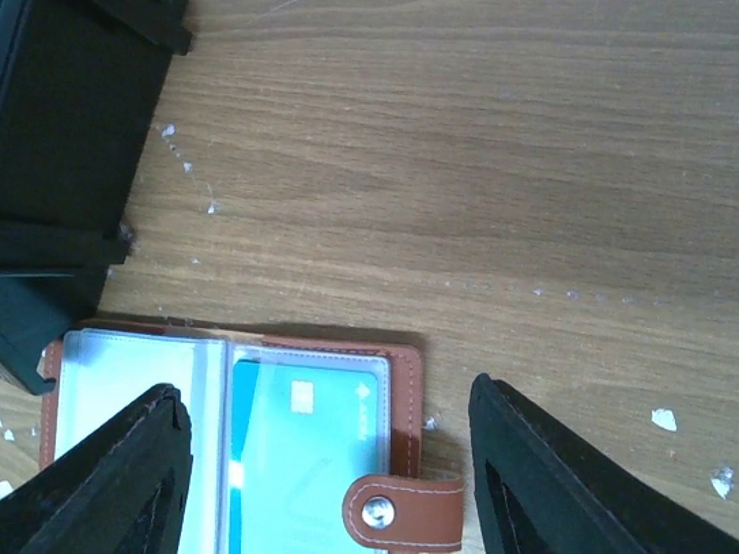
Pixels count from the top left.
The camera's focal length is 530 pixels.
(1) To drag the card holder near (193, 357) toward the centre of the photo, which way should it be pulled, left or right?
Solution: Right
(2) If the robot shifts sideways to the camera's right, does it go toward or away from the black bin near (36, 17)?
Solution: Away from
